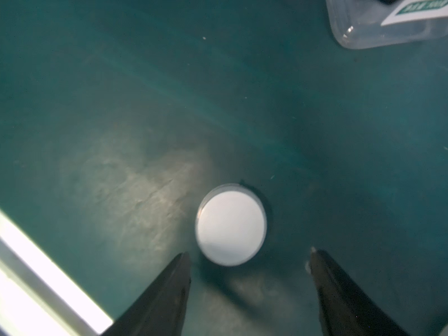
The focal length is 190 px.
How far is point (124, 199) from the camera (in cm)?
11.1
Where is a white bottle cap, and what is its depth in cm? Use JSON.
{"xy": [231, 224], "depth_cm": 10.7}
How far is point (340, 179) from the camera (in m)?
0.12
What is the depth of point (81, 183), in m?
0.11
